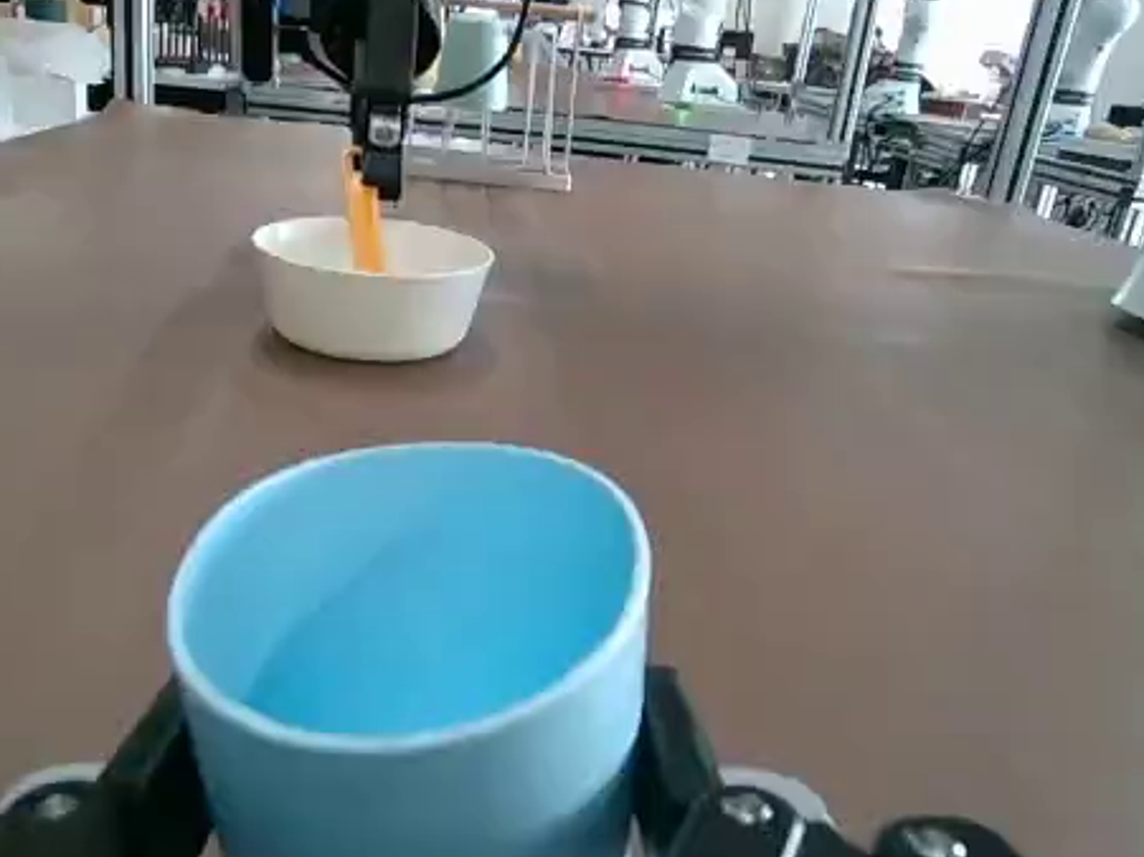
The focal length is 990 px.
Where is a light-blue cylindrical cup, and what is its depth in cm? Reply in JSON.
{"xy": [407, 627], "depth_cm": 17.1}
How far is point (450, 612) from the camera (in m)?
0.171
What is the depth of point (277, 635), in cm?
15.6
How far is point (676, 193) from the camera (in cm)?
107.2
